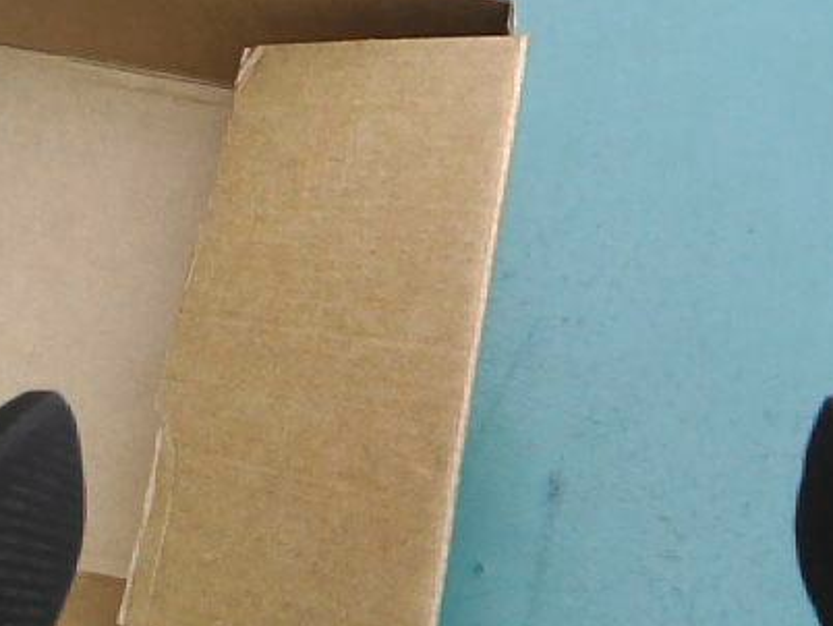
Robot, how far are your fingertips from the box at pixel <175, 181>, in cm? 27.6 centimetres
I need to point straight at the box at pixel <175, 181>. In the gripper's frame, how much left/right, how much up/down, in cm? left by 9.6 centimetres / down by 5.5 centimetres
